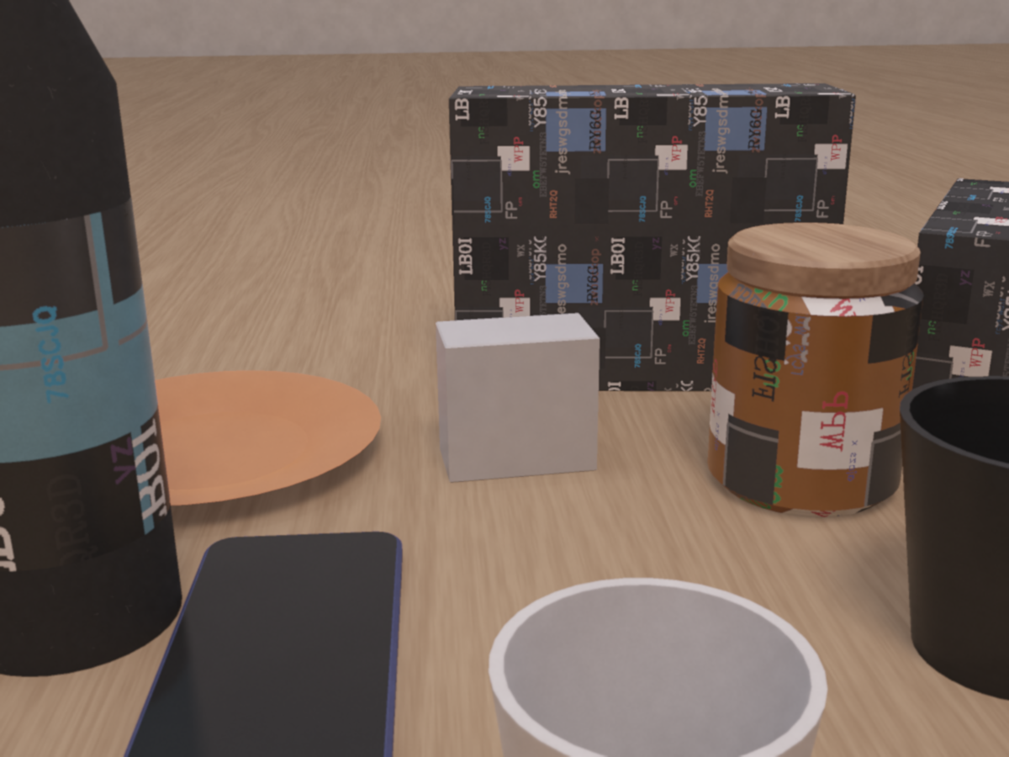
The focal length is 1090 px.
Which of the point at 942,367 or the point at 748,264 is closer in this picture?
the point at 748,264

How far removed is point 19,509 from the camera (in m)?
0.340

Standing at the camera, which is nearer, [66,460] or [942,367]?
[66,460]

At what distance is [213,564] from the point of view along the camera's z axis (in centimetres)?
41.3

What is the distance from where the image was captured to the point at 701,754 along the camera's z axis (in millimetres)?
261

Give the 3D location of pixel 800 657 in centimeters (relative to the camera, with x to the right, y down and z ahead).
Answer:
(6.2, 5.9, 23.1)

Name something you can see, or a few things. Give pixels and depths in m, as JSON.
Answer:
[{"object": "box", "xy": [633, 205], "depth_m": 0.570}]

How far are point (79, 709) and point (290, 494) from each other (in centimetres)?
15.7

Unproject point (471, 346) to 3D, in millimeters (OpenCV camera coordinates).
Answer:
(-14, -14, 477)

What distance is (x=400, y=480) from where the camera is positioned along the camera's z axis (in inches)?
19.71

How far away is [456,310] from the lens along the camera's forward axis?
593mm

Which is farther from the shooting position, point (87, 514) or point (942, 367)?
point (942, 367)

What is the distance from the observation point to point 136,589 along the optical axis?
370 mm

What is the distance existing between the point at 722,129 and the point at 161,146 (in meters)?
1.172

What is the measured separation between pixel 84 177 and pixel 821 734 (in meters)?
0.277

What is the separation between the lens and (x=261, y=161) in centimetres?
140.2

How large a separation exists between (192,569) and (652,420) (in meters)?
0.249

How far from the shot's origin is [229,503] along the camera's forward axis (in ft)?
1.577
